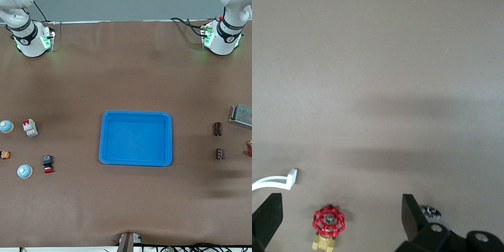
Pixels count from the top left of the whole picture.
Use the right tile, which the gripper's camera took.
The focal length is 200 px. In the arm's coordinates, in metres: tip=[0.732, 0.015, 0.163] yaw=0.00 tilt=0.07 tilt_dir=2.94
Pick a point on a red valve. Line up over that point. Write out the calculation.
Red valve: at (328, 220)
Going straight down, the gripper lands at: (355, 159)
Error right in the image: about -0.041 m
Error up in the image: about -0.088 m
Image right, in the arm's axes = (cos(yaw), sin(yaw)) = (cos(0.00), sin(0.00)) = (1.000, 0.000)
Image up, in the arm's axes = (-sin(yaw), cos(yaw)) = (0.000, 1.000)
Move = error right * image right + error up * image up = -0.041 * (1.000, 0.000) + (-0.088) * (0.000, 1.000) = (-0.041, -0.088) m
New position = tip + move = (0.732, 0.015) + (-0.041, -0.088) = (0.691, -0.073) m
Distance to move = sqrt((-0.041)^2 + (-0.088)^2) = 0.097 m
Lined up before the move (within 0.02 m)? 0.097 >= 0.02, so no
